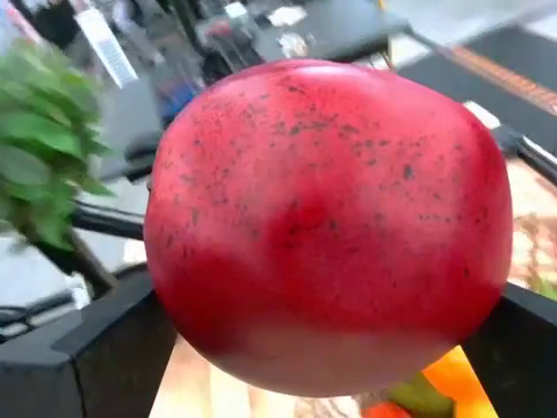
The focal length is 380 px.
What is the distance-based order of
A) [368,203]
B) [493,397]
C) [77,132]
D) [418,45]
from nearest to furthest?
1. [368,203]
2. [493,397]
3. [77,132]
4. [418,45]

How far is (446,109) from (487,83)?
252.7cm

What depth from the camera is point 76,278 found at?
0.583m

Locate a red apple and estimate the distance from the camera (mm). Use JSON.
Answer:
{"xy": [333, 221], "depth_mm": 63}

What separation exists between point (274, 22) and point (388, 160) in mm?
1104

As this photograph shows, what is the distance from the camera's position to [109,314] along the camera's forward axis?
0.236 ft

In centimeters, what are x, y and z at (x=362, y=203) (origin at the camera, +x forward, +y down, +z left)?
(6.3, -0.1, -1.4)

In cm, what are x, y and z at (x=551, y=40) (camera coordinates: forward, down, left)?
(236.6, -107.8, -174.6)

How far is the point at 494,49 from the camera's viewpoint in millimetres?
2456

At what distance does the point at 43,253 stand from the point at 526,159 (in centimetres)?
75.5

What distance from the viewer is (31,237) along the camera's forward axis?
1.292ft

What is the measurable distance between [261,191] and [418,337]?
0.040 metres

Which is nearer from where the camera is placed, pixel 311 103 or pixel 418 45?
pixel 311 103

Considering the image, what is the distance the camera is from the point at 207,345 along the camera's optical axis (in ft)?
0.257

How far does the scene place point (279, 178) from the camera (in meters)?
0.064

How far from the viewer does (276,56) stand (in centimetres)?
86.0

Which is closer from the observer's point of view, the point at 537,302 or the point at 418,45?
the point at 537,302

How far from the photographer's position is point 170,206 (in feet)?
0.235
